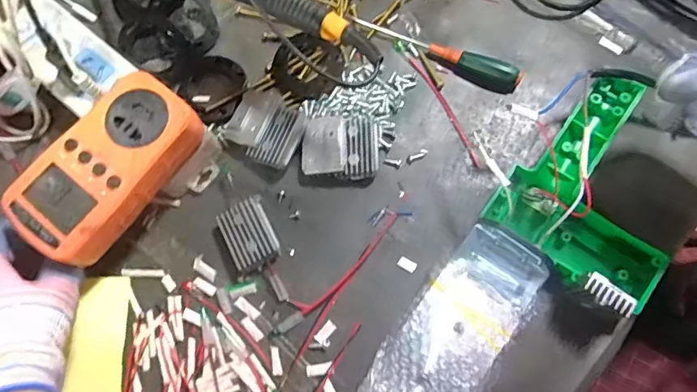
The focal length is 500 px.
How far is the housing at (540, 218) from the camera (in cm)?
35.8
